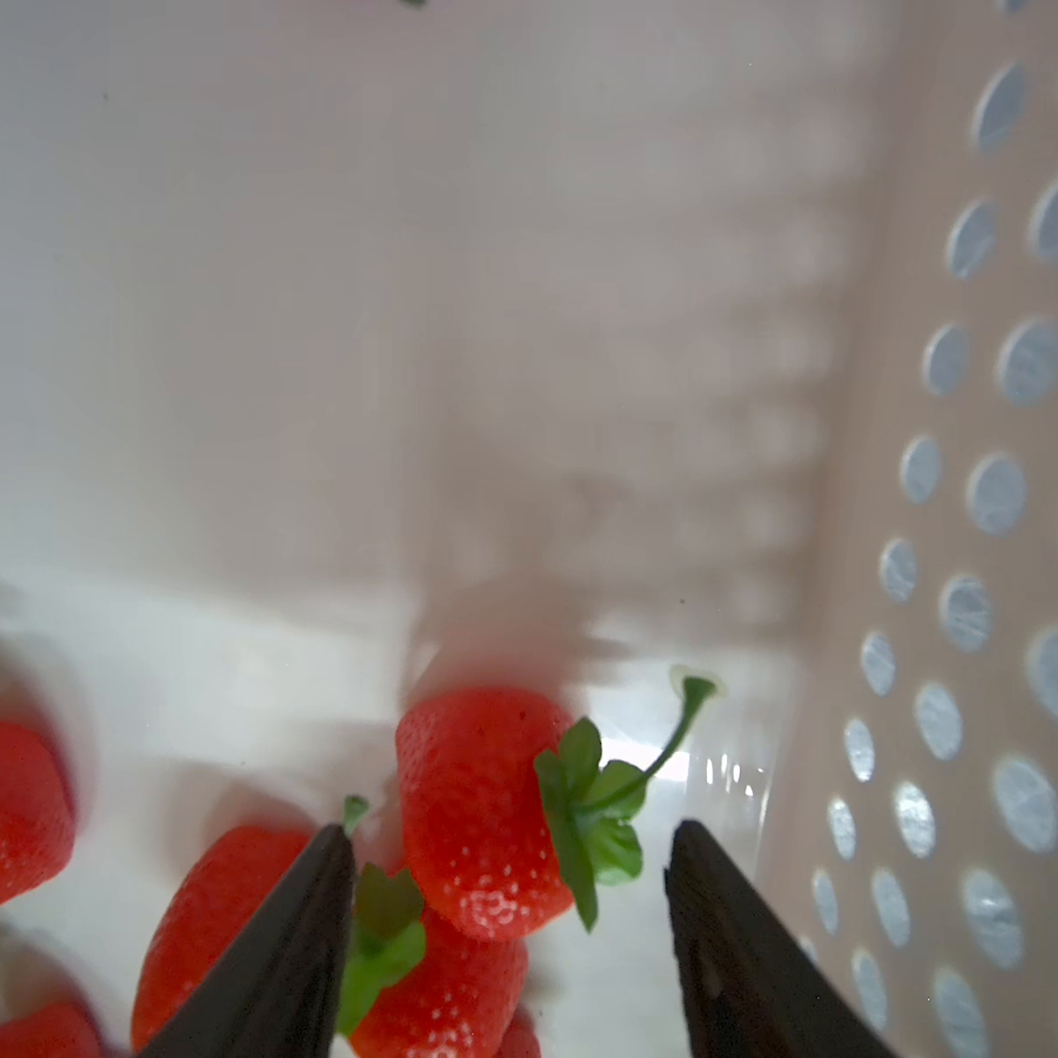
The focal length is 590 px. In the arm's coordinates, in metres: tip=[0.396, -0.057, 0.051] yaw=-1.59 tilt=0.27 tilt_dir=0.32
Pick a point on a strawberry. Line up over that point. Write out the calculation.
Strawberry: at (473, 815)
Spot straight below the gripper: (525, 792)
Offset right in the picture ≈ -0.010 m
Offset up in the picture ≈ -0.004 m
Picture right, in the arm's axes = (cos(yaw), sin(yaw)) = (cos(-1.59), sin(-1.59)) = (-0.019, -1.000)
Picture up, in the arm's axes = (-sin(yaw), cos(yaw)) = (1.000, -0.019)
Move = offset right · picture right + offset up · picture up = -0.010 · (-0.019, -1.000) + (-0.004) · (1.000, -0.019) = (-0.004, 0.010) m
Target = tip + move = (0.396, -0.057) + (-0.004, 0.010) = (0.392, -0.047) m
Length of the move = √((-0.004)² + 0.010²) = 0.011 m
Lined up before the move (within 0.02 m)? 0.011 < 0.02, so yes
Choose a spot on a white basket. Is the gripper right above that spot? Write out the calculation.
White basket: at (237, 368)
Spot straight below the gripper: (525, 792)
Offset right in the picture ≈ -0.057 m
Offset up in the picture ≈ 0.072 m
Picture right, in the arm's axes = (cos(yaw), sin(yaw)) = (cos(-1.59), sin(-1.59)) = (-0.019, -1.000)
Picture up, in the arm's axes = (-sin(yaw), cos(yaw)) = (1.000, -0.019)
Move = offset right · picture right + offset up · picture up = -0.057 · (-0.019, -1.000) + 0.072 · (1.000, -0.019) = (0.073, 0.056) m
Target = tip + move = (0.396, -0.057) + (0.073, 0.056) = (0.469, -0.001) m
Length of the move = √(0.073² + 0.056²) = 0.092 m
Lined up (within 0.02 m)? 0.092 ≥ 0.02, so no
